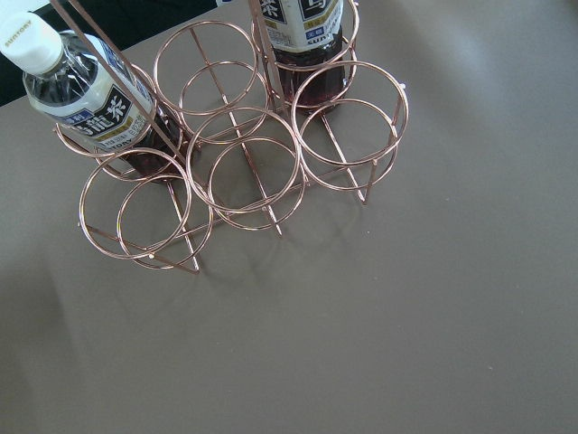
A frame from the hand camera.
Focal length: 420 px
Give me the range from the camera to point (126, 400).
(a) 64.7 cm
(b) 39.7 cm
(b) 39.7 cm
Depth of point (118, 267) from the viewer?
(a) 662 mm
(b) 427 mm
(b) 427 mm
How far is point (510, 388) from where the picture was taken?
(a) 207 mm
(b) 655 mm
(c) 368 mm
(c) 368 mm
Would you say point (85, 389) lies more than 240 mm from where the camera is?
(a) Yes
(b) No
(a) Yes
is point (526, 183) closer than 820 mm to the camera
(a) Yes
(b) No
(a) Yes
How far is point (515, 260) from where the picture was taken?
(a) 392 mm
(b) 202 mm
(a) 392 mm
